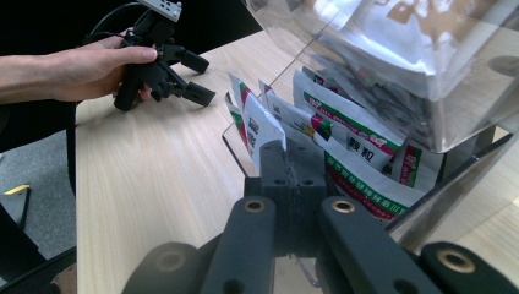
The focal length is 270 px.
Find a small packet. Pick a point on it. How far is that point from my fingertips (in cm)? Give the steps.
Where the fingertips would meet: at (280, 162), depth: about 11.2 cm
Small packet: at (373, 142), depth: about 13.2 cm
Forward = object depth - fingertip depth = 13.2 - 11.2 = 2.0 cm
Right of the fingertips: about 4.8 cm
Down from the fingertips: about -0.9 cm
Total distance = sqrt(forward^2 + right^2 + down^2) = sqrt(2.0^2 + 4.8^2 + (-0.9)^2) = 5.3 cm
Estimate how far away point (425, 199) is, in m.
0.112
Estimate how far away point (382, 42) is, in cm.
7.5
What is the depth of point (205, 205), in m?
0.258
